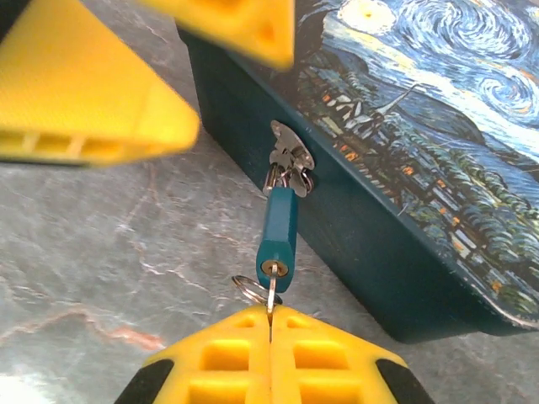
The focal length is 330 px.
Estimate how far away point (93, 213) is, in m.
0.167
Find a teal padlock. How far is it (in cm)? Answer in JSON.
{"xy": [280, 233], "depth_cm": 10.1}
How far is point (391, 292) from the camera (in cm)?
12.2
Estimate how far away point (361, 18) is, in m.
0.132
